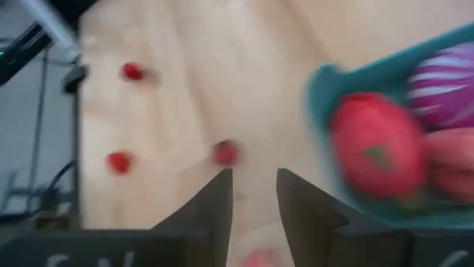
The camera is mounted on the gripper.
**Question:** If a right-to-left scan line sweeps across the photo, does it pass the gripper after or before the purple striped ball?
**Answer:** after

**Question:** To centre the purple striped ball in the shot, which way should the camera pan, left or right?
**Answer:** right

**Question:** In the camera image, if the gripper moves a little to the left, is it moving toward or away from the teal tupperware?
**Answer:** away from

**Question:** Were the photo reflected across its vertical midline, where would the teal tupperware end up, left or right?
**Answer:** left

